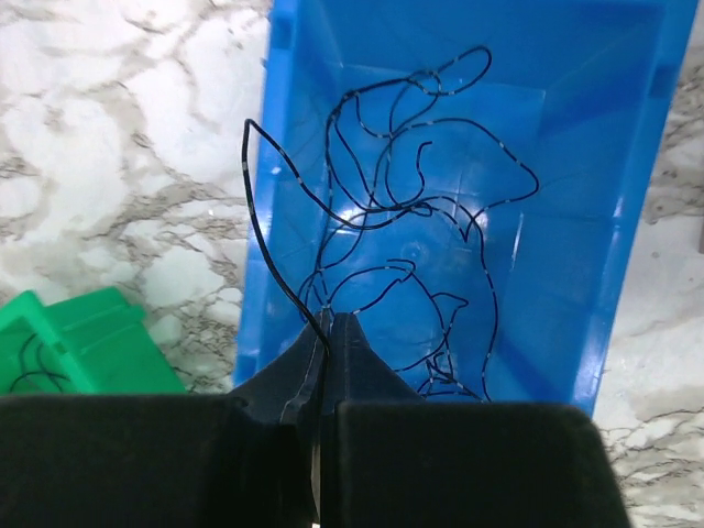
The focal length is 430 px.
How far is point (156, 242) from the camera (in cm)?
29.4
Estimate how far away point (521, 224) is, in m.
0.27
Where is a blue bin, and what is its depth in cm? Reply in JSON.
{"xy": [568, 105], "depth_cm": 22.1}
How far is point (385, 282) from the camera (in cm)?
27.9
